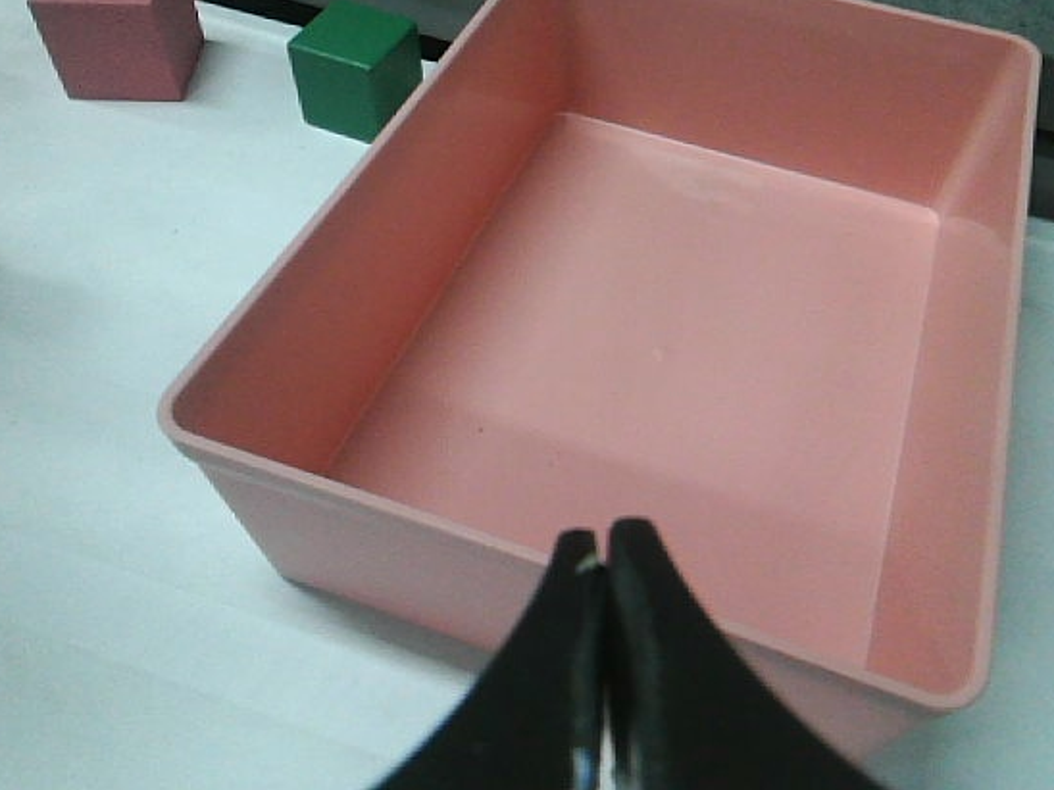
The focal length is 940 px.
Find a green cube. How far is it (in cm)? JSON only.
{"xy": [356, 62], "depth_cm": 47.8}
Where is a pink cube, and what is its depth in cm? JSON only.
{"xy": [112, 6], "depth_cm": 47.6}
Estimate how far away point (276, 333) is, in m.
0.320
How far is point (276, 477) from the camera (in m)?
0.267
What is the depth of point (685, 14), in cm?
47.1
